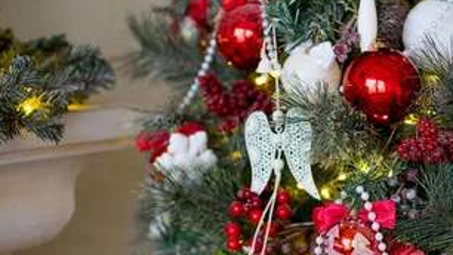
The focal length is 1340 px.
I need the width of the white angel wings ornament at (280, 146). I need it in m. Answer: Around 0.07 metres, I'd say.
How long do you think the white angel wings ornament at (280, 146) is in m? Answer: It's about 0.11 metres long.
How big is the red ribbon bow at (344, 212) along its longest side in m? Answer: My estimate is 0.08 metres.
